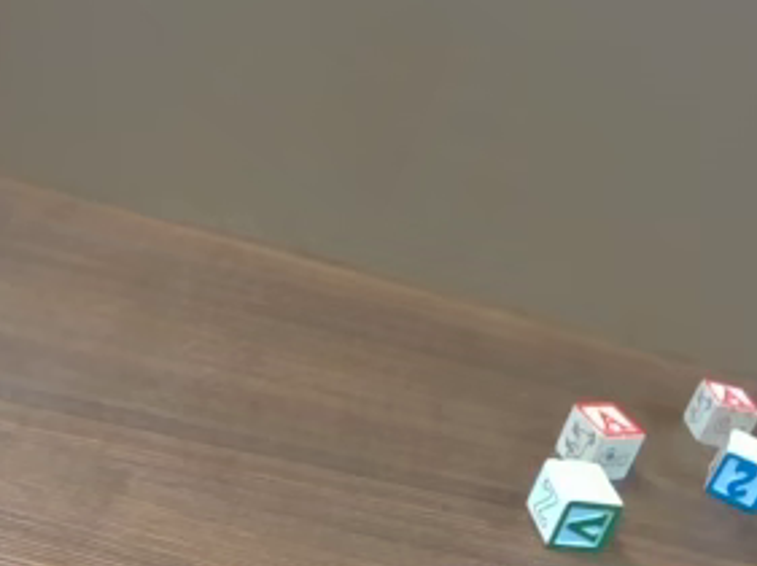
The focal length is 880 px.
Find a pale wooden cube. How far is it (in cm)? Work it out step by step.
Location: (723, 411)
Opposite edges: (695, 437), (743, 389)
Span in the image = √((743 - 695)² + (437 - 389)²) = 68 px
Actual span ≈ 4.1 cm
Distance from the camera = focal length · actual span / span in the image = 880 · 4.1 / 68 = 53.1 cm
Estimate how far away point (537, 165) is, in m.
0.58
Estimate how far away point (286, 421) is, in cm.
44.2
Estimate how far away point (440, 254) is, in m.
0.62
